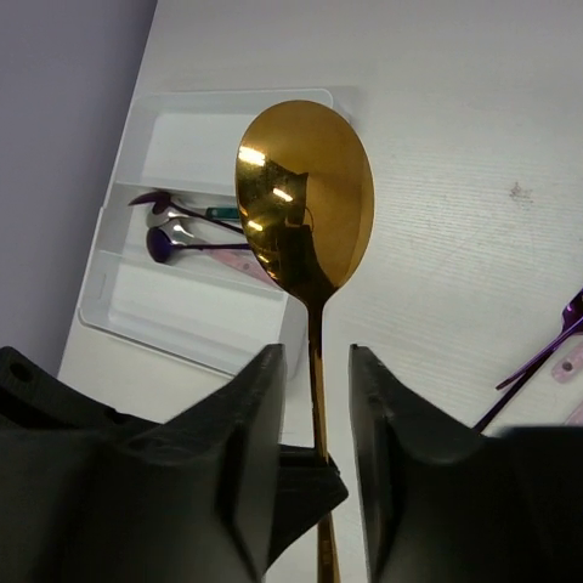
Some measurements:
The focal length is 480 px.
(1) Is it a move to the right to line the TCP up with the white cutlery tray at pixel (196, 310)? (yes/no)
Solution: No
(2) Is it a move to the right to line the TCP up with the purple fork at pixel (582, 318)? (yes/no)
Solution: Yes
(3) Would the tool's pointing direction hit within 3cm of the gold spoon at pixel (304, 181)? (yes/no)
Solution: No
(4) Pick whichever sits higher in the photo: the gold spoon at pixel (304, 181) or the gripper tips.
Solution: The gold spoon at pixel (304, 181)
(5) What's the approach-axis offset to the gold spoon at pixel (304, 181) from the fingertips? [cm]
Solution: About 2.4cm
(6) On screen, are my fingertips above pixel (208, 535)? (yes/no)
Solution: Yes
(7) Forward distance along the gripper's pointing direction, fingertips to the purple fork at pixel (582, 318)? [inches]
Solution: About 4.7in
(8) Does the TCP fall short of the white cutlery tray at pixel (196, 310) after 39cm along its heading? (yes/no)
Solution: No
